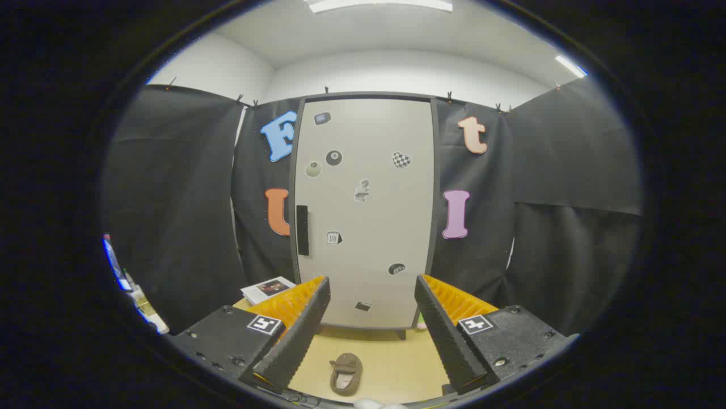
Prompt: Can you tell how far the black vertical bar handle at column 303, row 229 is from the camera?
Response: 457 millimetres

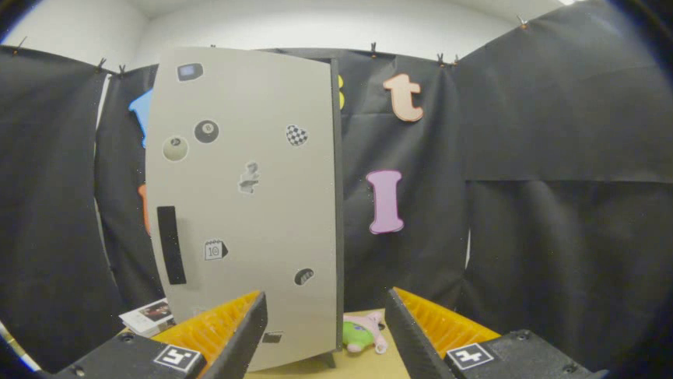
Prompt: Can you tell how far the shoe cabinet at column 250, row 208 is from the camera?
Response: 442 millimetres

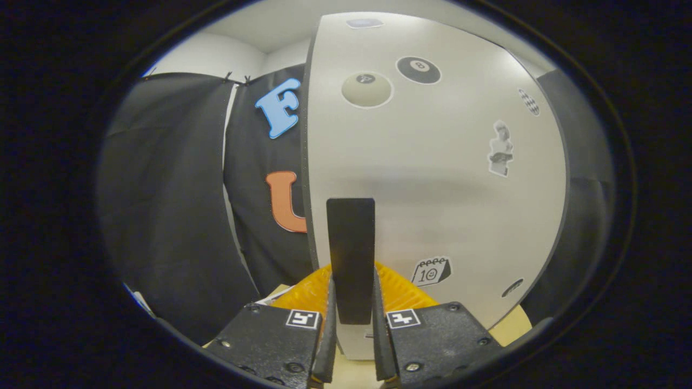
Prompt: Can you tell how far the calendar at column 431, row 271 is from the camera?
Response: 155 millimetres

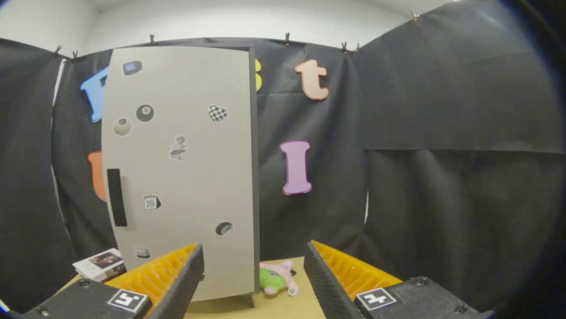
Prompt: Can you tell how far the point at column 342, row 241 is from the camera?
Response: 1232 millimetres

